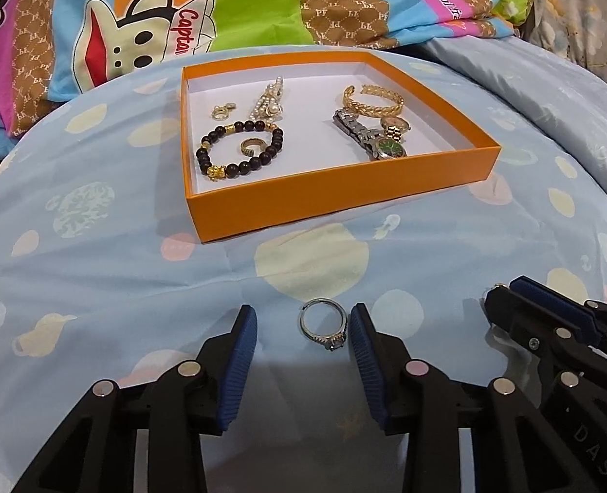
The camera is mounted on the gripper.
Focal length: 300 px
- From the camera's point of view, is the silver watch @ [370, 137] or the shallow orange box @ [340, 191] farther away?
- The silver watch
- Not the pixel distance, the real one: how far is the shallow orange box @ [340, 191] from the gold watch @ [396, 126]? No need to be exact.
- 4 inches
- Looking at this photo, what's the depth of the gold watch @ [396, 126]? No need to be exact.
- 8 inches
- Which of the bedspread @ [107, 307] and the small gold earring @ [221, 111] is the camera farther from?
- The small gold earring
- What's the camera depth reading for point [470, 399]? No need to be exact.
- 3 inches
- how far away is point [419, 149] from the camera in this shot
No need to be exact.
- 8 inches
